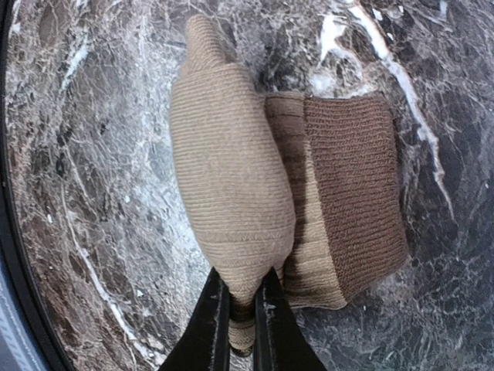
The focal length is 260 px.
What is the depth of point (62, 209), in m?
0.12
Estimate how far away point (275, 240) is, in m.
0.07
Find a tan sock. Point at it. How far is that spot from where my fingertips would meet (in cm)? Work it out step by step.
Where the fingertips would meet: pixel (242, 280), depth ≈ 8.1 cm
Tan sock: pixel (234, 185), depth ≈ 6.7 cm
Ahead = object depth - fingertip depth = 6.7 - 8.1 = -1.4 cm
Right of the fingertips ≈ -0.2 cm
Down from the fingertips ≈ -3.0 cm
Total distance = √(ahead² + right² + down²) = √((-1.4)² + (-0.2)² + (-3.0)²) = 3.3 cm
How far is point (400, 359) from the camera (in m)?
0.09
